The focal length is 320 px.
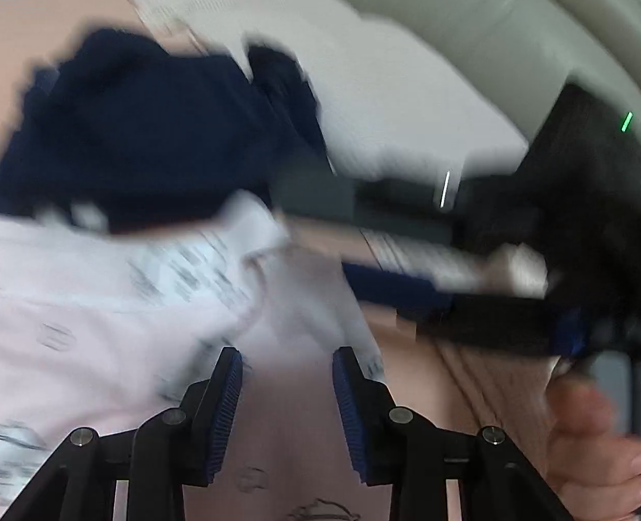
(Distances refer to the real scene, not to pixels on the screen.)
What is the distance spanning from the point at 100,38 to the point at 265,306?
0.199 meters

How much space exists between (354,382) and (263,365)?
44 mm

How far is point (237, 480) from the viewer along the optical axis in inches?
3.94

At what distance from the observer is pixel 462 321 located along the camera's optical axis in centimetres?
10.7

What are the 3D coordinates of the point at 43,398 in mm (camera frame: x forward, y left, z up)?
(82, 111, -56)

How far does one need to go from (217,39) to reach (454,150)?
0.276 m

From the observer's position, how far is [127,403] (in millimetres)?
99

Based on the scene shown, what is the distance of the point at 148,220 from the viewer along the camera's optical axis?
143 millimetres

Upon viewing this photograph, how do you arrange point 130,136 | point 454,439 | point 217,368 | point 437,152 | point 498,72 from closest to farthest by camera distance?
point 454,439 → point 217,368 → point 130,136 → point 437,152 → point 498,72

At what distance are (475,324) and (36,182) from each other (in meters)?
0.200

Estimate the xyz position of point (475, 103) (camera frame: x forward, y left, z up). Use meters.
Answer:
(0.392, -0.238, 0.235)

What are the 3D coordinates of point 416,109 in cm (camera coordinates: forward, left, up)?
(29.8, -10.5, 16.0)

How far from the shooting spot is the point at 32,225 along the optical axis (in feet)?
0.338

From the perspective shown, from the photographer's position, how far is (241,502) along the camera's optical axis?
0.315 feet

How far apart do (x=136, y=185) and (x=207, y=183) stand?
0.126 ft

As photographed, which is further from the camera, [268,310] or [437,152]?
[437,152]

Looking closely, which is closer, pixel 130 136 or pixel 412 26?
pixel 130 136

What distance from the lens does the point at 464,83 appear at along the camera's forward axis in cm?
42.4

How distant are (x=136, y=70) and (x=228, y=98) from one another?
0.064m

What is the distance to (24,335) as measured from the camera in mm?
89

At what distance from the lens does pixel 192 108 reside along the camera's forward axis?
0.531ft

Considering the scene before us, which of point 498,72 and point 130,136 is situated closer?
point 130,136

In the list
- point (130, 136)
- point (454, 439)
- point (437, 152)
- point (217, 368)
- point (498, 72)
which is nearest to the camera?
point (454, 439)
